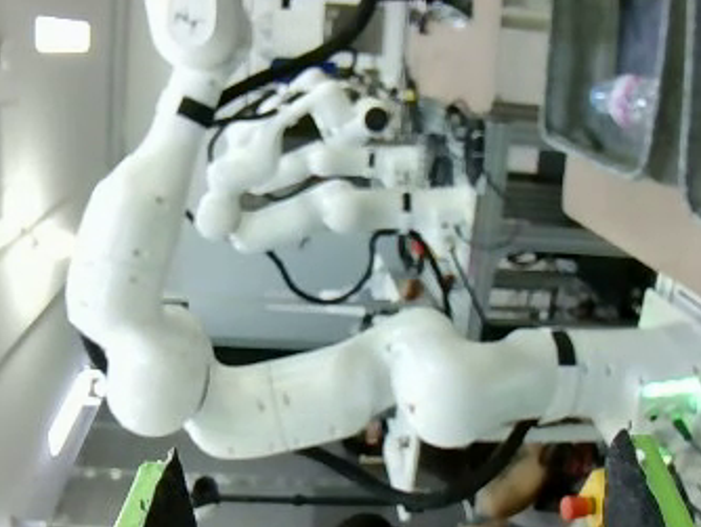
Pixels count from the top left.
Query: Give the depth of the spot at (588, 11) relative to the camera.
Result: 0.88 m
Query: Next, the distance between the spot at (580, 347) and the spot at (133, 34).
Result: 5.06 m
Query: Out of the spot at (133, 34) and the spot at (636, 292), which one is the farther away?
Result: the spot at (133, 34)
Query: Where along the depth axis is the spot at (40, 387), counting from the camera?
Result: 4.12 m
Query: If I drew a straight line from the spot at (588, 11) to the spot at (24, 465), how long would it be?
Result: 3.80 m
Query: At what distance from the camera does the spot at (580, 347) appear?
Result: 0.90 m
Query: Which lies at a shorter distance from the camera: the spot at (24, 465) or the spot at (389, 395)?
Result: the spot at (389, 395)
